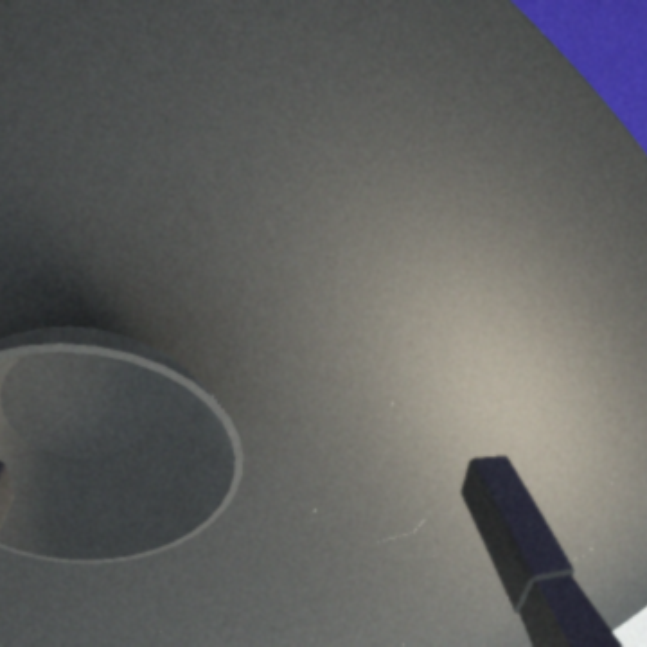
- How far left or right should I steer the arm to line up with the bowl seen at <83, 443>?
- left 6.7cm
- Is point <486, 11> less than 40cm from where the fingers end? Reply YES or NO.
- YES
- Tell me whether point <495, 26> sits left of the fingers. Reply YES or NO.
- NO
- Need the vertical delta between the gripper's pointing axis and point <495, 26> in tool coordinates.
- up 8.3cm
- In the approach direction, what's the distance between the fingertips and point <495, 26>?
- approx. 11.8cm
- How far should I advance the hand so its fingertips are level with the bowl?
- approx. 12.7cm
